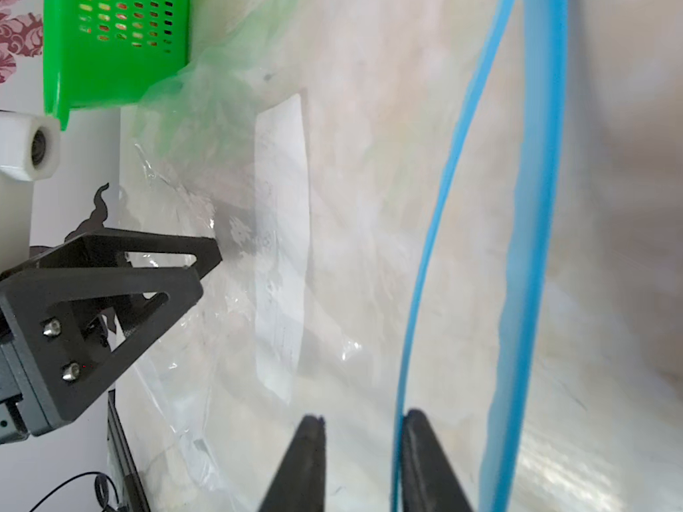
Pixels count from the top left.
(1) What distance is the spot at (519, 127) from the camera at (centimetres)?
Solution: Roughly 11.9 centimetres from the viewpoint.
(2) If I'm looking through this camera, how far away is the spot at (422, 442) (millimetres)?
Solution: 86 millimetres, roughly.
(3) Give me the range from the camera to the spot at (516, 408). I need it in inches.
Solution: Close to 5.2 inches.
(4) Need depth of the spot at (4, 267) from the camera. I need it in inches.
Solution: 9.4 inches, roughly.
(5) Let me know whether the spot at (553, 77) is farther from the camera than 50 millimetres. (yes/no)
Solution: Yes.
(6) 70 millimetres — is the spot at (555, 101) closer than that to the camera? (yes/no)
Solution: No.
